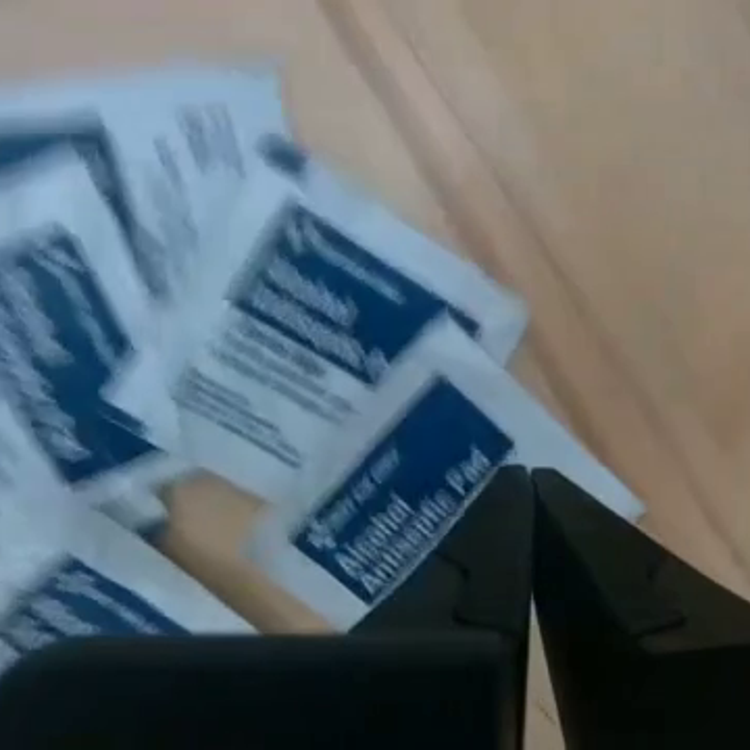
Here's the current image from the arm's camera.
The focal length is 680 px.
[request] Which edge of the image, left or right, should be trimmed inward to remove the wipe packet located at (328,288) while keeping the white alcohol packet located at (78,582)?
(A) left (B) right
[reply] (B)
[request] If a pointer moved straight across the picture from right to left, would it pass the wipe packet located at (328,288) before the white alcohol packet located at (78,582)?
(A) yes (B) no
[reply] (A)
